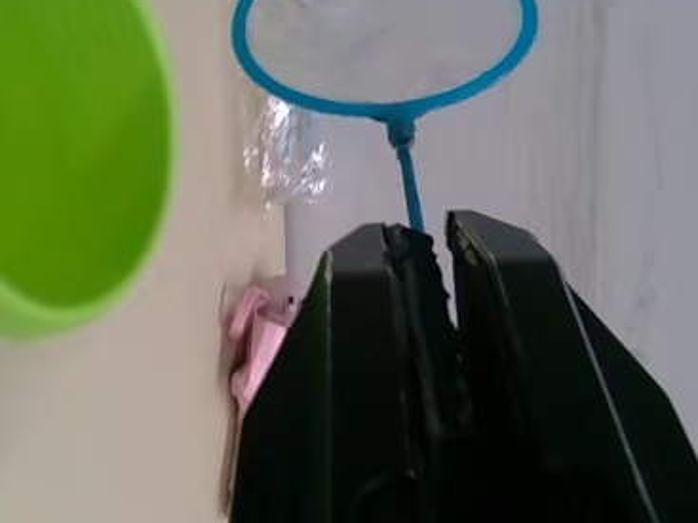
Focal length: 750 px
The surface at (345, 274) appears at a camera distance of 7.5 cm.
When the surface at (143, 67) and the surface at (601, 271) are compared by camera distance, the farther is the surface at (601, 271).
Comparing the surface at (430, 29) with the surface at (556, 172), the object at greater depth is the surface at (556, 172).
